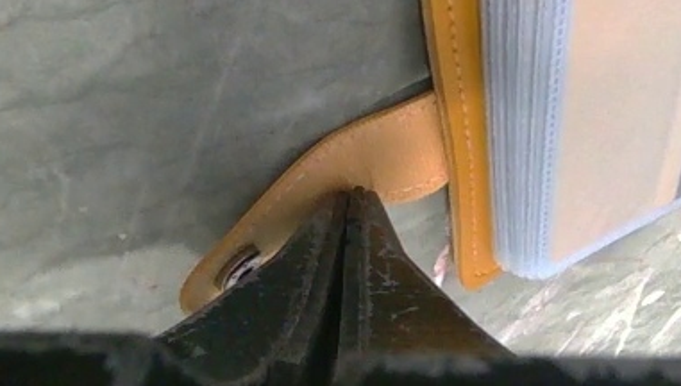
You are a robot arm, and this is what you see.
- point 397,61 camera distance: 0.134 meters.
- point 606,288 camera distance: 0.228 meters.
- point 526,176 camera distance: 0.148 meters.
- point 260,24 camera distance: 0.118 meters.
